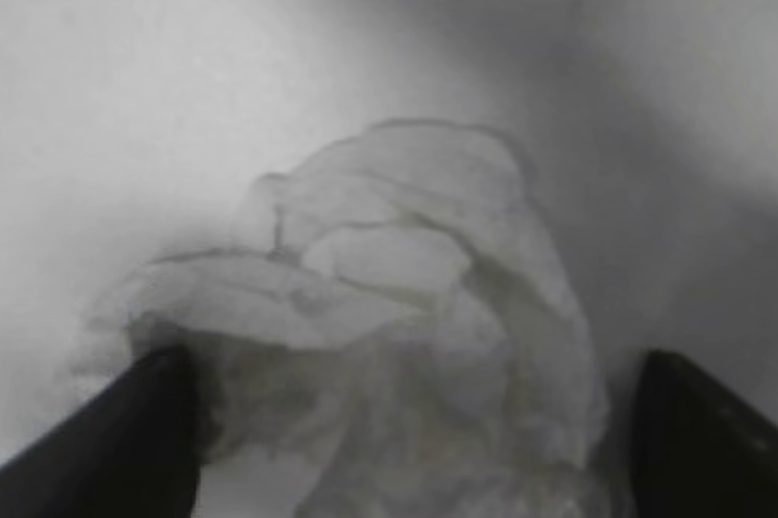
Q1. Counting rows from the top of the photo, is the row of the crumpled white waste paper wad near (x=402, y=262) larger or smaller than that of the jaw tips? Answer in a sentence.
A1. The row number is smaller for the crumpled white waste paper wad near (x=402, y=262).

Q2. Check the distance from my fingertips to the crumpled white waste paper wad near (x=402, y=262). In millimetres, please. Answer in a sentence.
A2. The crumpled white waste paper wad near (x=402, y=262) lies roughly 28 mm from the fingertips.

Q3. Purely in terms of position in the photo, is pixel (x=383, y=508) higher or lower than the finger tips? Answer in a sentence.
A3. Pixel (x=383, y=508) is lower in the photo.

